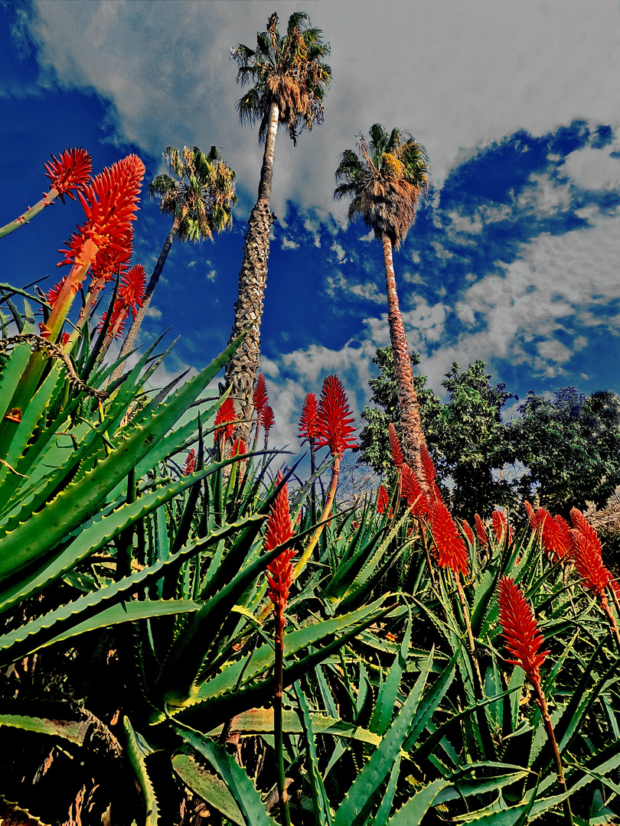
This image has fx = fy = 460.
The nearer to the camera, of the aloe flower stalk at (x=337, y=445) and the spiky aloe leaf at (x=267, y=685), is the spiky aloe leaf.
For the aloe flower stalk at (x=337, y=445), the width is 115 mm.
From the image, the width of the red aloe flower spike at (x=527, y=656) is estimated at 91 mm.
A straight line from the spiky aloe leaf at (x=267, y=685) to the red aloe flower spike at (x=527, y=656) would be 567 mm long.
